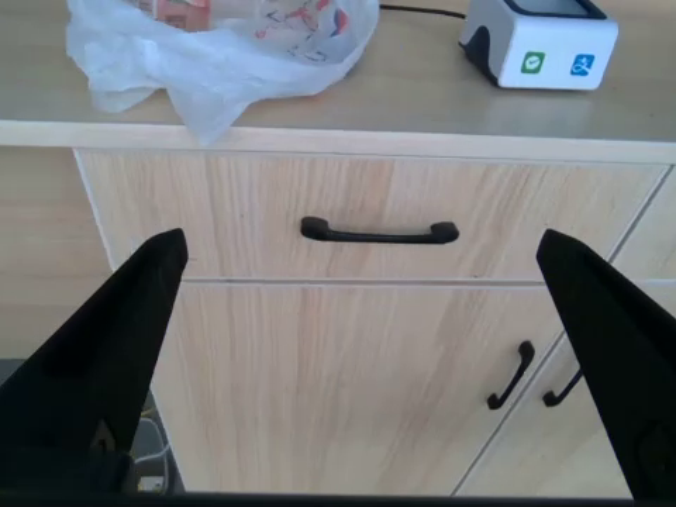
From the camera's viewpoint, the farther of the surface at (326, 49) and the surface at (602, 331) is the surface at (326, 49).
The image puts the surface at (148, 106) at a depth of 0.312 metres.
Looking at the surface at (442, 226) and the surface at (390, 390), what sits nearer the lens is the surface at (442, 226).
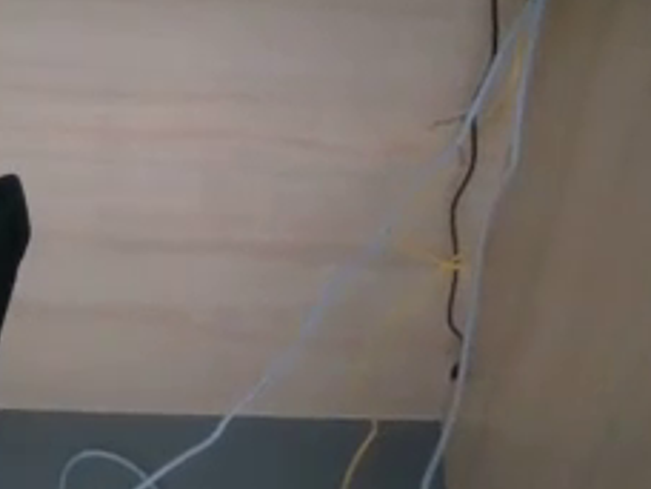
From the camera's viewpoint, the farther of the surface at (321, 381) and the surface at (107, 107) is the surface at (321, 381).
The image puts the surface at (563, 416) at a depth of 0.779 metres.
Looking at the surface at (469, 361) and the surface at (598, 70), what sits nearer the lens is the surface at (598, 70).
